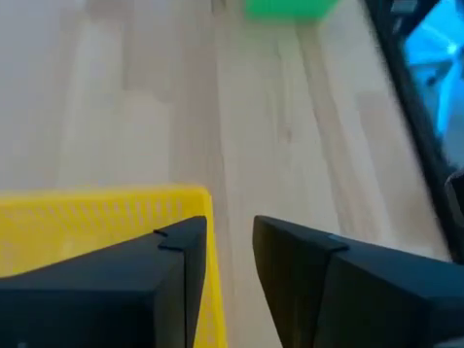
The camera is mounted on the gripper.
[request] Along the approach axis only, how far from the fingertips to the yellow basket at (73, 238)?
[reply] Still 12.1 cm.
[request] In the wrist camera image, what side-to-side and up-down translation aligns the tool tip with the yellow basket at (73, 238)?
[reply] The move is 11.3 cm to the left and 7.5 cm down.
